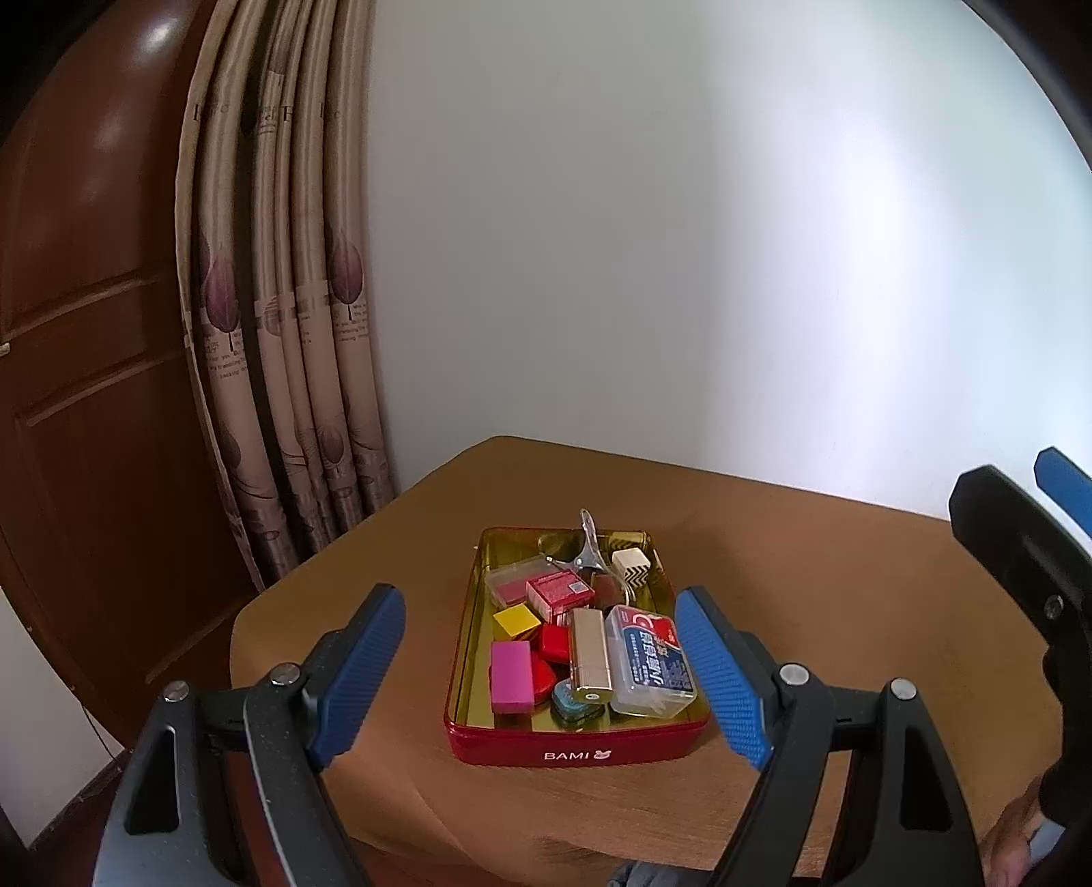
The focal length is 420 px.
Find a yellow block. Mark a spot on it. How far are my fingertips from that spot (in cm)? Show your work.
Where the fingertips would meet: at (536, 579), depth ≈ 13.1 cm
Yellow block: at (513, 623), depth ≈ 34.4 cm
Forward = object depth - fingertip depth = 34.4 - 13.1 = 21.3 cm
Right of the fingertips ≈ -2.1 cm
Down from the fingertips ≈ 9.8 cm
Total distance = √(forward² + right² + down²) = √(21.3² + (-2.1)² + 9.8²) = 23.5 cm
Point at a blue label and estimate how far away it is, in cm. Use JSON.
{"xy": [657, 663], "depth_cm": 28.9}
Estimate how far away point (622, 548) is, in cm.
46.2
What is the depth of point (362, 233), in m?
0.792
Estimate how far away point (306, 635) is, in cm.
36.0
